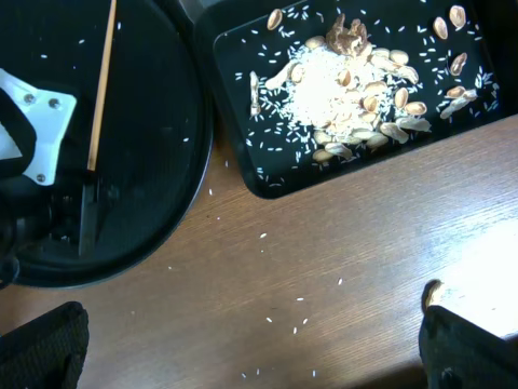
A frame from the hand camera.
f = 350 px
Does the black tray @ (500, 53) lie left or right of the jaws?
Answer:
Right
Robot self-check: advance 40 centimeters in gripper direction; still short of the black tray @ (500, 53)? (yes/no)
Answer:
No
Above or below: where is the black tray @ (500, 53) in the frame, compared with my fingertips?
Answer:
Above
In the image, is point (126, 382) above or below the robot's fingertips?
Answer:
Below
